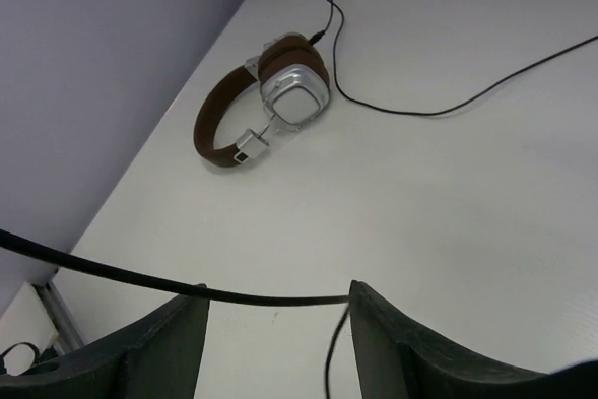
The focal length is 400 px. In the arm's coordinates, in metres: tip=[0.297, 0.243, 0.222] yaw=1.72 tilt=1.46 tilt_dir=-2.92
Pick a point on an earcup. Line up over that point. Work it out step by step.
Earcup: pixel (291, 50)
Where the gripper would land: (426, 391)
Gap right in the image ≈ -0.057 m
Gap up in the image ≈ 0.348 m
Image right, in the arm's axes = (cos(yaw), sin(yaw)) = (cos(1.72), sin(1.72)) = (-0.149, 0.989)
Image up, in the arm's axes = (-sin(yaw), cos(yaw)) = (-0.989, -0.149)
Move = gap right × image right + gap up × image up = -0.057 × (-0.149, 0.989) + 0.348 × (-0.989, -0.149) = (-0.336, -0.108) m
Goal = tip + move = (0.297, 0.243) + (-0.336, -0.108) = (-0.039, 0.135) m
Length of the move = √((-0.336)² + (-0.108)²) = 0.353 m
Lined up before moving (within 0.02 m)? 0.353 ≥ 0.02, so no
